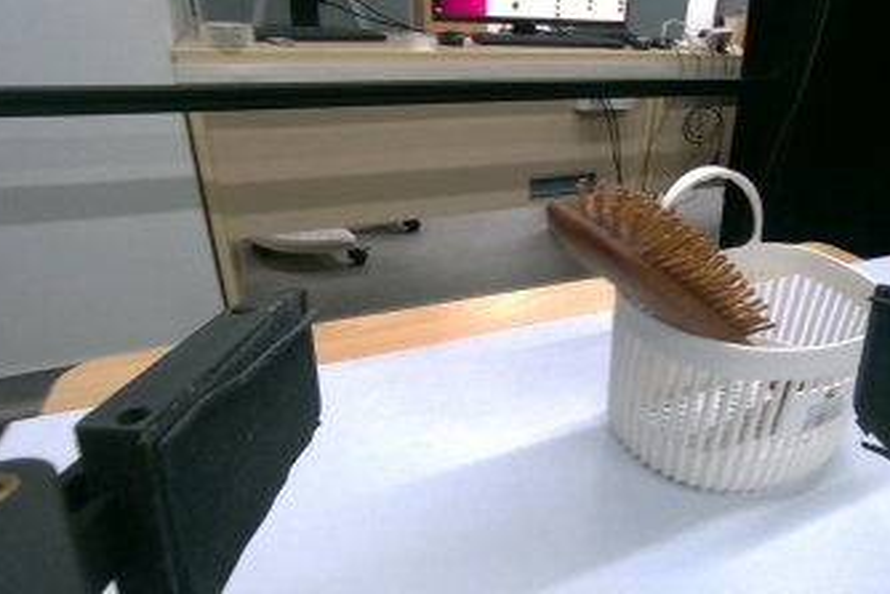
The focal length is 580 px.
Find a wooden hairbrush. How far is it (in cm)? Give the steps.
Pixel: (632, 241)
Edge pixels: (635, 299), (688, 225)
Size in pixels = √((688 - 635)² + (299 - 225)²) = 91 px
True size ≈ 4.4 cm
Depth = focal length · true size / size in pixels = 580 · 4.4 / 91 = 28.0 cm
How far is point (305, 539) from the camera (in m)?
0.285
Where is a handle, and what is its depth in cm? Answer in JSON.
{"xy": [707, 174], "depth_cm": 34.3}
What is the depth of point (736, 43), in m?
1.718
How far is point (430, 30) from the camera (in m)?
1.666
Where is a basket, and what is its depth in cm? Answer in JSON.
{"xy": [728, 411], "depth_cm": 29.4}
